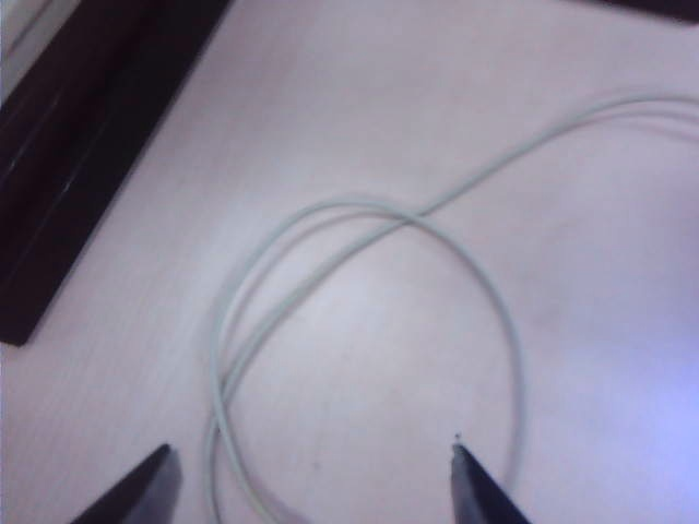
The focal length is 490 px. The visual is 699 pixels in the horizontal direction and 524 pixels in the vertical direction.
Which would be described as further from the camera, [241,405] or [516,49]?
[516,49]

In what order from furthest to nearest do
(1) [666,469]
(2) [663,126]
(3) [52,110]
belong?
(2) [663,126]
(3) [52,110]
(1) [666,469]

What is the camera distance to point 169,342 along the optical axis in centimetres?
22.7

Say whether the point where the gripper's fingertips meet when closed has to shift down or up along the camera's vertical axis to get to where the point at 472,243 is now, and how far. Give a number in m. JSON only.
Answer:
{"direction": "up", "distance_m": 0.047}

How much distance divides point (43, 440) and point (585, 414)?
9.09 inches

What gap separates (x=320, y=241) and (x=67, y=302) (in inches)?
4.83

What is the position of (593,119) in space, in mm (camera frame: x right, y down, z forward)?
(122, -75, 260)

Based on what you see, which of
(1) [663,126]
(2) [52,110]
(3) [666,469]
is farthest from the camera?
(1) [663,126]

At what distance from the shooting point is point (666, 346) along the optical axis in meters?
0.22

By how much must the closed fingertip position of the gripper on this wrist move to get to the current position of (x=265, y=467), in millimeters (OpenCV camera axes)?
(-29, 47, 111)

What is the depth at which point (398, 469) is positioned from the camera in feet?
0.67

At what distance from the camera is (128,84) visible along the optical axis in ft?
0.83

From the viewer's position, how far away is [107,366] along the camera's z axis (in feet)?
0.73

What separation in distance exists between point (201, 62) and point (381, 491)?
24.4cm

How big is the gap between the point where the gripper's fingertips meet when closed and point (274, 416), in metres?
0.12

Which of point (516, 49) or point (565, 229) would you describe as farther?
point (516, 49)

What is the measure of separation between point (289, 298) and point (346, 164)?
77mm

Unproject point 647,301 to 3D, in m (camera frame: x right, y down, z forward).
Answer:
(0.129, 0.017, 0.224)

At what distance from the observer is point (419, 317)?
0.23 m

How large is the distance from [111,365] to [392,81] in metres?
0.20

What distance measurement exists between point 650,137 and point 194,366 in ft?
0.82

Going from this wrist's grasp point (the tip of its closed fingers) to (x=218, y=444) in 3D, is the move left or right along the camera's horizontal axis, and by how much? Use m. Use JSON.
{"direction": "left", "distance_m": 0.050}

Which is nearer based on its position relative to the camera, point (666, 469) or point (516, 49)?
point (666, 469)

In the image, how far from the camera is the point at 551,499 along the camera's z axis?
197 millimetres

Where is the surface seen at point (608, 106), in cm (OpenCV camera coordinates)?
(13.2, -8.3, 26.2)

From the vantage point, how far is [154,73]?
10.34 inches

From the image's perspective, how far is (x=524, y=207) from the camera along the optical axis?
0.24m
